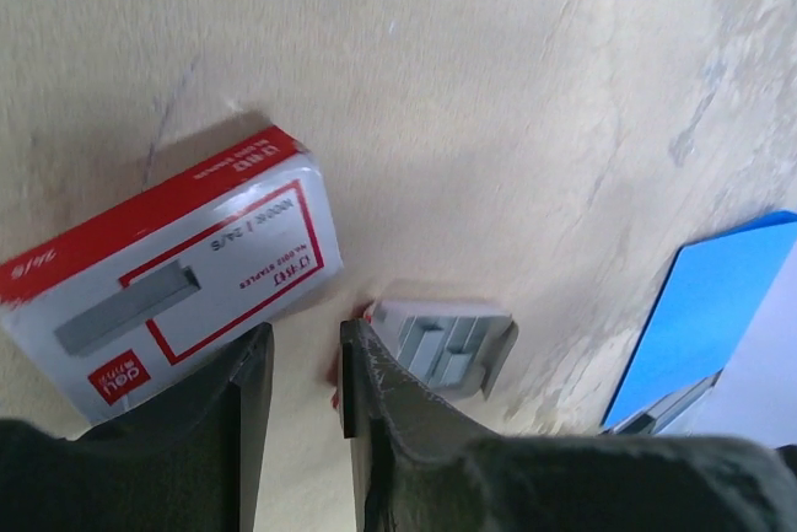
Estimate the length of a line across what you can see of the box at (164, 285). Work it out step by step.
Real size ≈ 6.8 cm
Edges: (28, 355), (327, 203)
Size in pixels = sqrt((327 - 28)^2 + (355 - 203)^2) = 335 px
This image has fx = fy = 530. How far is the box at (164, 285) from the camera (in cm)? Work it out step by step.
Distance = focal length * real size / size in pixels = 530 * 6.8 / 335 = 10.8 cm
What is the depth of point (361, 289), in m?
0.17
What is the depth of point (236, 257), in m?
0.12
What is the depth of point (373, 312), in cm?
17.6
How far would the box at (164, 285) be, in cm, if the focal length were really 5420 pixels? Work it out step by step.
Distance = focal length * real size / size in pixels = 5420 * 6.8 / 335 = 110.0 cm
